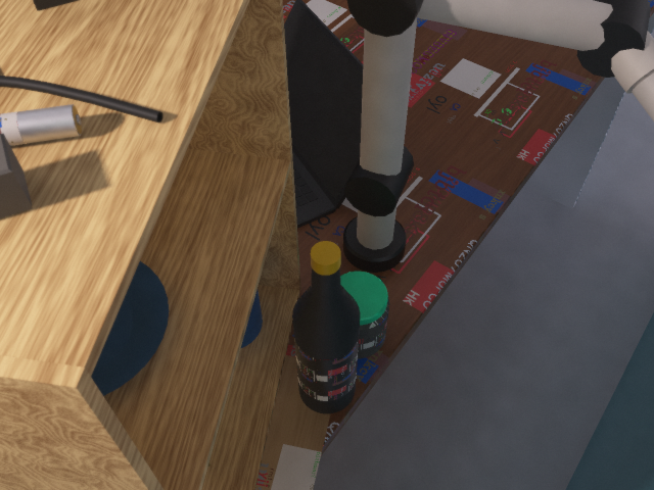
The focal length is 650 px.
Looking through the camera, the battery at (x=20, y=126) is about 369 mm away.
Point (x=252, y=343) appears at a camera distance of 908 mm.
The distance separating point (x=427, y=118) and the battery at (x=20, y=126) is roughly 926 mm.
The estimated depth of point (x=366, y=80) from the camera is 747 mm.
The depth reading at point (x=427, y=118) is 1206 mm.
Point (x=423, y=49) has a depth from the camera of 1336 mm.
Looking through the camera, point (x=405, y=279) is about 985 mm away.
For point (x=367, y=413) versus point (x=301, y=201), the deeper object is point (x=367, y=413).
